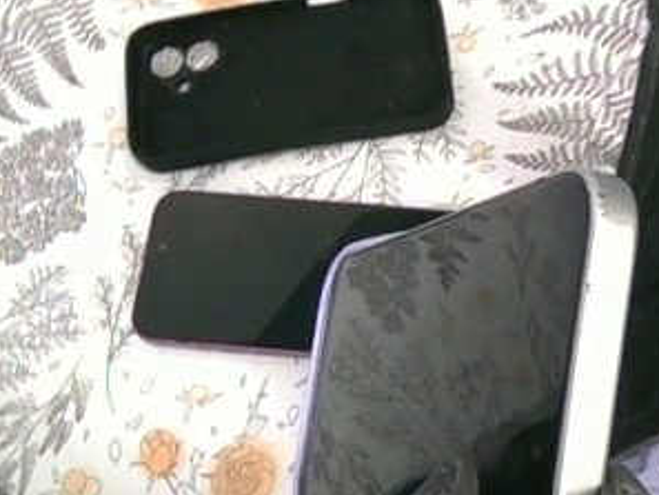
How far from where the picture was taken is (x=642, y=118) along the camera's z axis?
0.519 feet

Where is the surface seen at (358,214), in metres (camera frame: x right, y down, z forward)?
(0.014, -0.014, 0.437)

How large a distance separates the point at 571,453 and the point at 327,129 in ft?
1.100

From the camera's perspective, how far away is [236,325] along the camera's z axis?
432 millimetres

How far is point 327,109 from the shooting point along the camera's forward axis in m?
0.465

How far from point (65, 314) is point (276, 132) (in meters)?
0.125

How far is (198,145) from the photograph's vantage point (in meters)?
0.475

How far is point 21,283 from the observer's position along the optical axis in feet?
1.567

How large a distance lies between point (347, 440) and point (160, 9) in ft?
1.161

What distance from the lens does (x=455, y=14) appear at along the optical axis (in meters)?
0.473

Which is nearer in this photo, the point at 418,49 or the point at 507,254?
the point at 507,254

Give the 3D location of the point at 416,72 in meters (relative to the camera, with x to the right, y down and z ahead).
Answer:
(0.042, -0.081, 0.461)

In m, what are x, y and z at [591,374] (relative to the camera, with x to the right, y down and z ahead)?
(0.039, 0.019, 0.140)

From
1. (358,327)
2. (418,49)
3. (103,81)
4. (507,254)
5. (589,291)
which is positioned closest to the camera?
(589,291)

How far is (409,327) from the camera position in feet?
0.649

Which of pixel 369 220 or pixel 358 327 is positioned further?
pixel 369 220

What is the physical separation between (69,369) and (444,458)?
31.2 cm

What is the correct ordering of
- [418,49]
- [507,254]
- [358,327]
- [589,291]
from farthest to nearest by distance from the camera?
1. [418,49]
2. [358,327]
3. [507,254]
4. [589,291]

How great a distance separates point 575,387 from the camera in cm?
14.1

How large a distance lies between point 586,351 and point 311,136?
33.1cm

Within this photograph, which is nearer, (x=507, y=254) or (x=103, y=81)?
(x=507, y=254)

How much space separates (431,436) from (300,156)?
29.7 centimetres

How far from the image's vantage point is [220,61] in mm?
491
